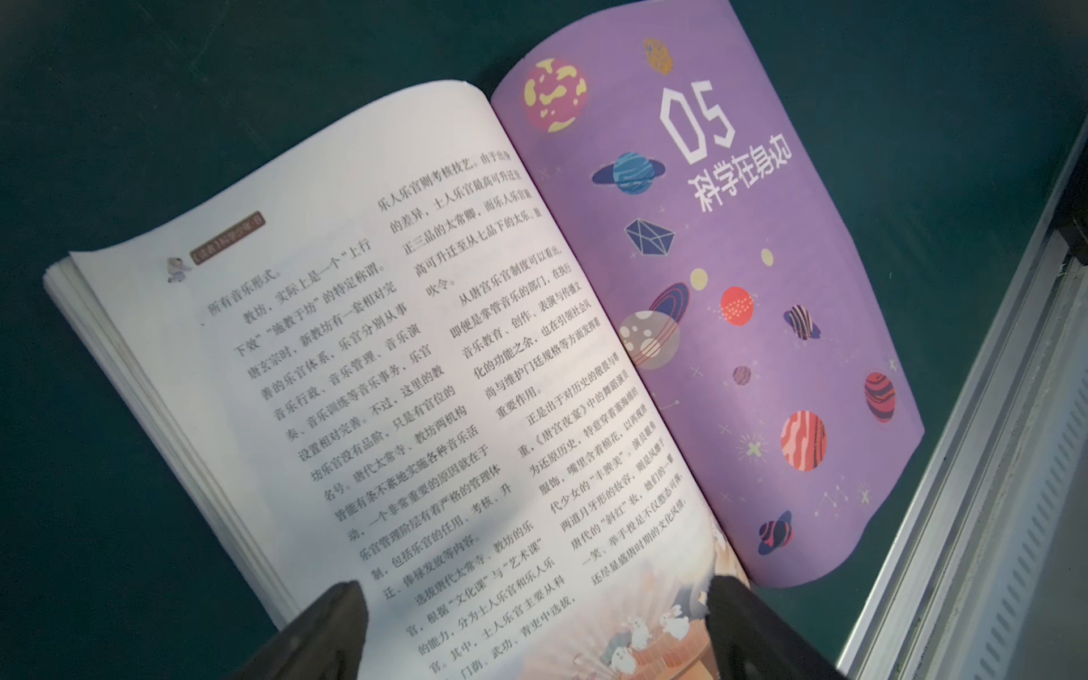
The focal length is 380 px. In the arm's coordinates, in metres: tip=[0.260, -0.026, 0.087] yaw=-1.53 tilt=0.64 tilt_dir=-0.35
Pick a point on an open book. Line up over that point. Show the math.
Open book: pixel (411, 353)
Spot straight below the gripper: (502, 508)
Error right in the picture ≈ -0.034 m
Error up in the picture ≈ 0.054 m
Picture right, in the arm's axes = (cos(yaw), sin(yaw)) = (cos(-1.53), sin(-1.53)) = (0.041, -0.999)
Picture up, in the arm's axes = (-sin(yaw), cos(yaw)) = (0.999, 0.041)
Move = error right * picture right + error up * picture up = -0.034 * (0.041, -0.999) + 0.054 * (0.999, 0.041) = (0.053, 0.036) m
Target = tip + move = (0.260, -0.026) + (0.053, 0.036) = (0.313, 0.010) m
Distance to move = sqrt(0.053^2 + 0.036^2) = 0.064 m
Lined up already (within 0.02 m)? 0.064 >= 0.02, so no
